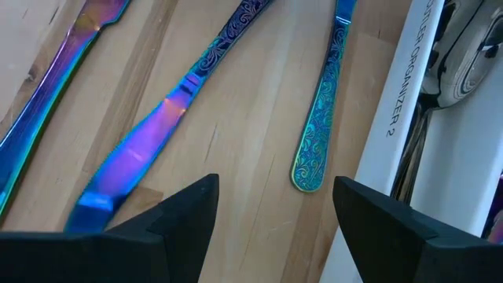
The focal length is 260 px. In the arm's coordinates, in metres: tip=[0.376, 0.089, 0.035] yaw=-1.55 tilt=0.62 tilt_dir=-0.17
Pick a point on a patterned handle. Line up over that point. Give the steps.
Patterned handle: pixel (310, 162)
Spot straight below the gripper: (265, 193)
Error right in the picture ≈ 0.025 m
Error up in the picture ≈ 0.017 m
Picture right, in the arm's axes = (cos(yaw), sin(yaw)) = (cos(-1.55), sin(-1.55)) = (0.021, -1.000)
Picture up, in the arm's axes = (-sin(yaw), cos(yaw)) = (1.000, 0.021)
Move = error right * picture right + error up * picture up = 0.025 * (0.021, -1.000) + 0.017 * (1.000, 0.021) = (0.018, -0.025) m
Goal = tip + move = (0.376, 0.089) + (0.018, -0.025) = (0.394, 0.064) m
Length of the move = sqrt(0.018^2 + (-0.025)^2) = 0.031 m
Already lined up (within 0.02 m)? 0.031 >= 0.02, so no
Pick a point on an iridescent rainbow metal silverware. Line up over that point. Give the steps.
Iridescent rainbow metal silverware: pixel (100, 14)
Spot straight below the gripper: (265, 193)
Error right in the picture ≈ -0.094 m
Error up in the picture ≈ 0.098 m
Picture right, in the arm's axes = (cos(yaw), sin(yaw)) = (cos(-1.55), sin(-1.55)) = (0.021, -1.000)
Picture up, in the arm's axes = (-sin(yaw), cos(yaw)) = (1.000, 0.021)
Move = error right * picture right + error up * picture up = -0.094 * (0.021, -1.000) + 0.098 * (1.000, 0.021) = (0.096, 0.096) m
Goal = tip + move = (0.376, 0.089) + (0.096, 0.096) = (0.472, 0.185) m
Length of the move = sqrt(0.096^2 + 0.096^2) = 0.136 m
Already lined up (within 0.02 m)? 0.136 >= 0.02, so no
